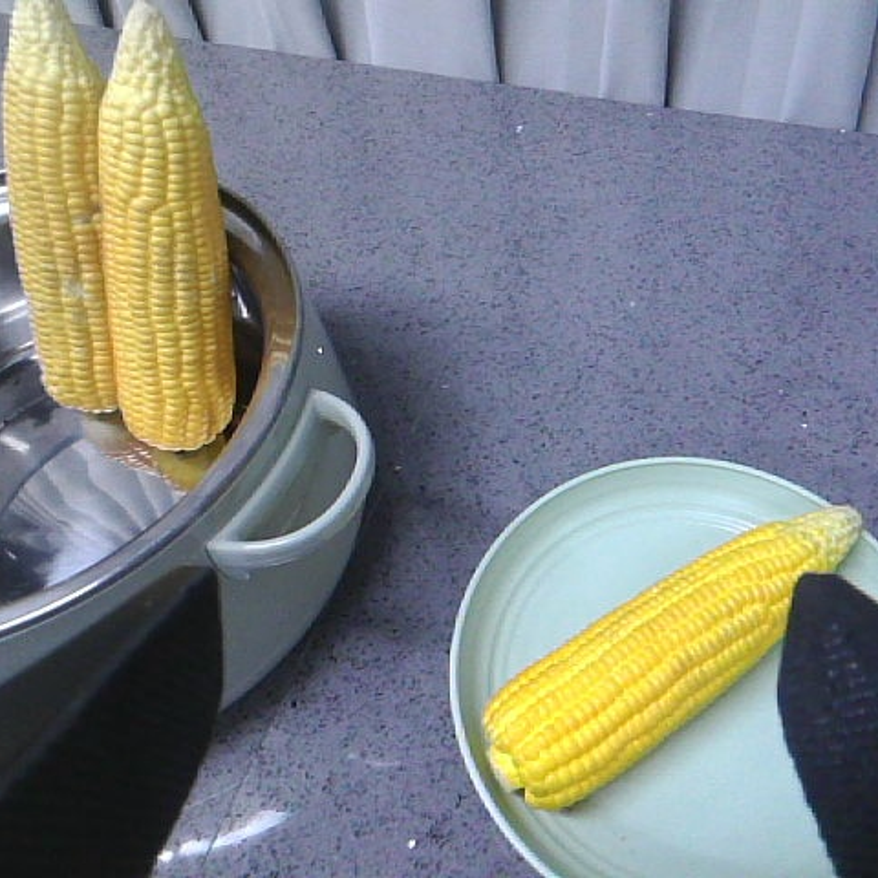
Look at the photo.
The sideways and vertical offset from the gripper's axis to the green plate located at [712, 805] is 0.078 m to the right and 0.196 m down.
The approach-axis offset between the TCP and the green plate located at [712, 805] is 0.171 m.
